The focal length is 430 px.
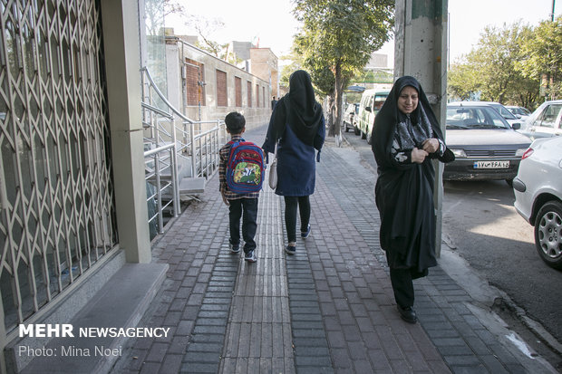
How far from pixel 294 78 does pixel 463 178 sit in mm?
5281

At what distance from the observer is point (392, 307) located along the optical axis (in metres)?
3.59

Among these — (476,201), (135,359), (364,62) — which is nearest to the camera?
(135,359)

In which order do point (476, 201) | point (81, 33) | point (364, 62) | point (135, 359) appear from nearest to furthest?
point (135, 359)
point (81, 33)
point (476, 201)
point (364, 62)

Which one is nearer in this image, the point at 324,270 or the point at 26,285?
the point at 26,285

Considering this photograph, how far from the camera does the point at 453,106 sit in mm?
10273

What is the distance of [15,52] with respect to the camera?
272 centimetres

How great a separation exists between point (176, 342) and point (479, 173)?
7088 mm

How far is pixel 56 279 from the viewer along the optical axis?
2.95 metres

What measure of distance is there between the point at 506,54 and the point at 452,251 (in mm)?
32996

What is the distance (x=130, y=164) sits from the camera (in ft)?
12.5

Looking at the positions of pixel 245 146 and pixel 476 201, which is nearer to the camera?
pixel 245 146

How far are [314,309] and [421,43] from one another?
2.95m

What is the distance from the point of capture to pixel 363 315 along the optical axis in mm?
3447

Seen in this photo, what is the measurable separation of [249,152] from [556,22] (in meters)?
22.0

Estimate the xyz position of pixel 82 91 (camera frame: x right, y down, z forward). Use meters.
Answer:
(-1.56, -0.75, 3.34)

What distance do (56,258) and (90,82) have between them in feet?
4.85

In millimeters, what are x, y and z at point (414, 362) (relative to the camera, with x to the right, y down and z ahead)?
(886, 1165, 2820)

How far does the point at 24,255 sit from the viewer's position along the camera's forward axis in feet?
8.41

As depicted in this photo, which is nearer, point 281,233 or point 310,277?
point 310,277

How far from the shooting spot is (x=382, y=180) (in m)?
3.43

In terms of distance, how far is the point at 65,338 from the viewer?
9.02 feet

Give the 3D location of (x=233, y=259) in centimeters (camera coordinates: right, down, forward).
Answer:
(-51, 78, 457)
